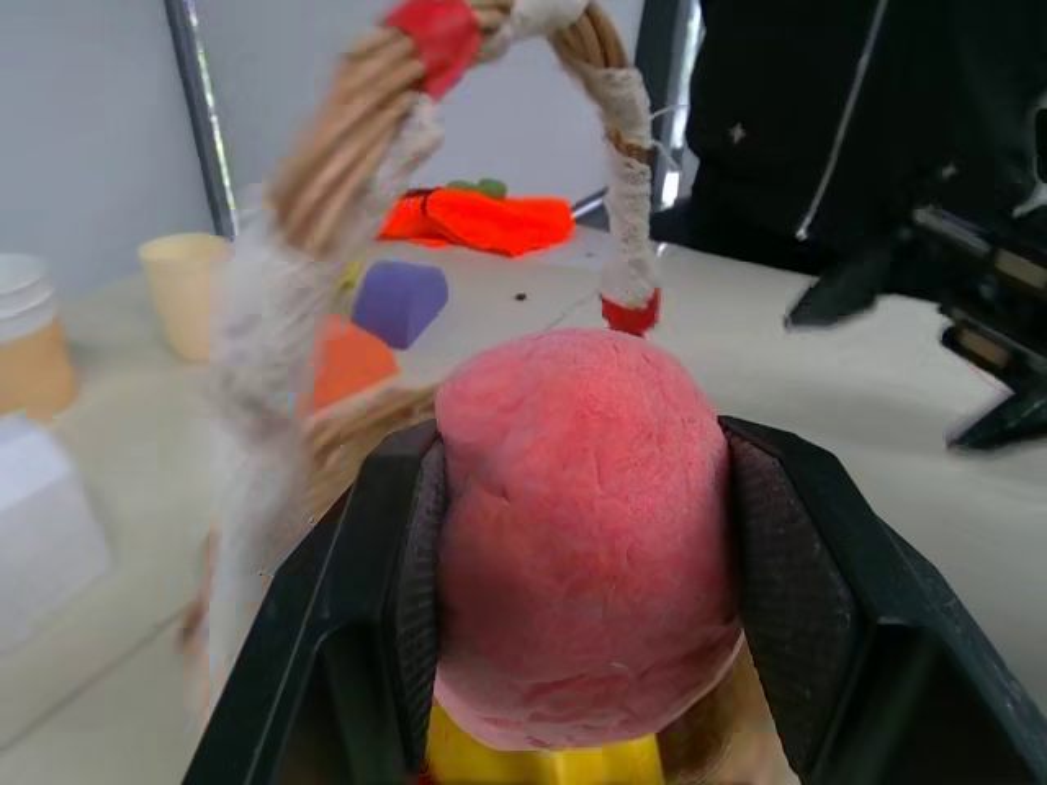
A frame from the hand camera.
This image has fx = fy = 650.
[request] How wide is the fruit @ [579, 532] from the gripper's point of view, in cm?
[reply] 3.7 centimetres
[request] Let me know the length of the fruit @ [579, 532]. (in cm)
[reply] 5.9 centimetres
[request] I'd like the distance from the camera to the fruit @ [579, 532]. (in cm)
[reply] 7.7 centimetres
